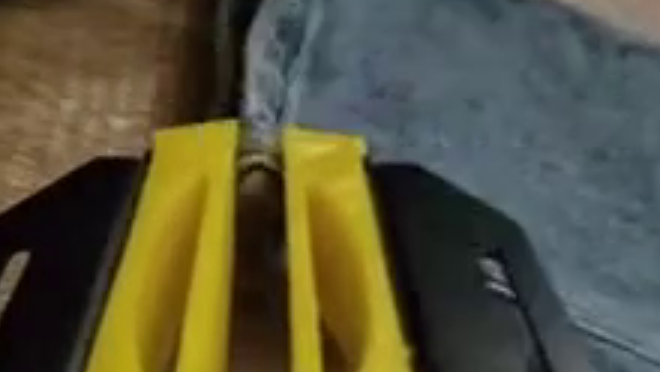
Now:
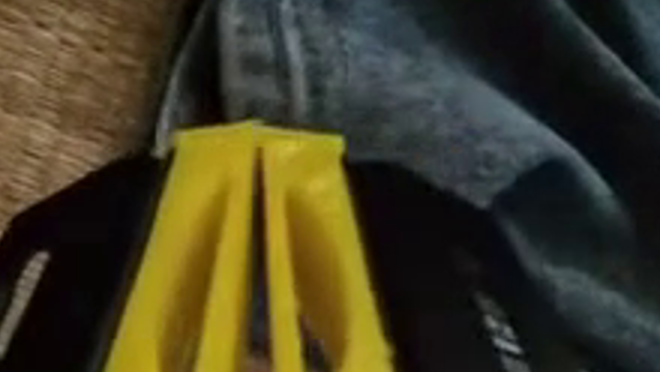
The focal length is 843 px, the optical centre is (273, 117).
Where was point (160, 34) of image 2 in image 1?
[169, 98]
